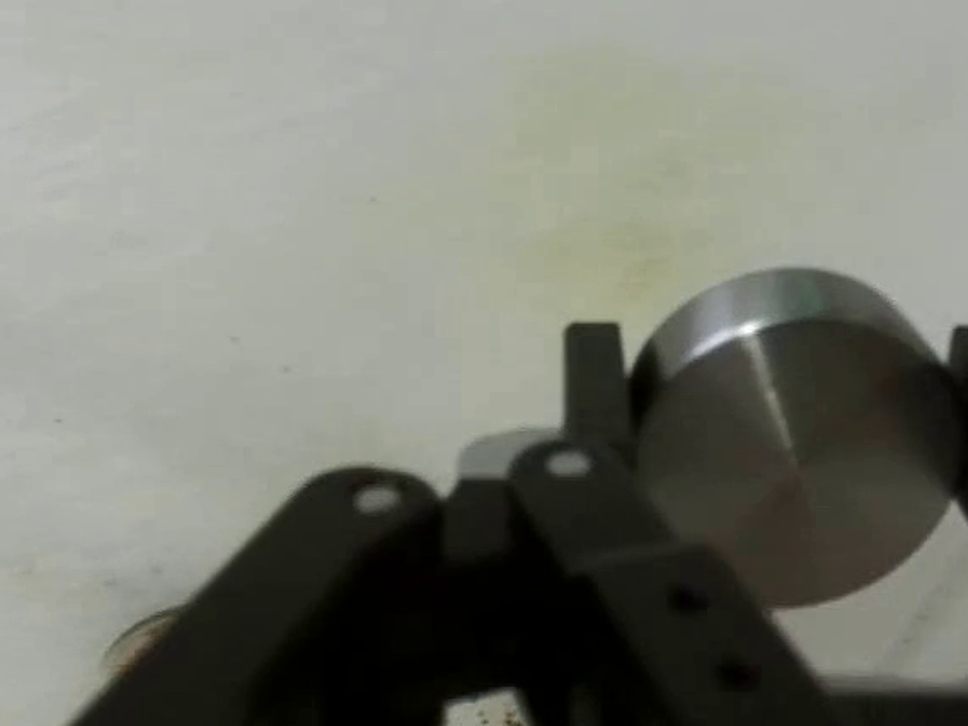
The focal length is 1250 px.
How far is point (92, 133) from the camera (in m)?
0.192
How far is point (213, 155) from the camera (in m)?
0.195
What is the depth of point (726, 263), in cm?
21.2
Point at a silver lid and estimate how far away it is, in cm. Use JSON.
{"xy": [801, 459], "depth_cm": 15.6}
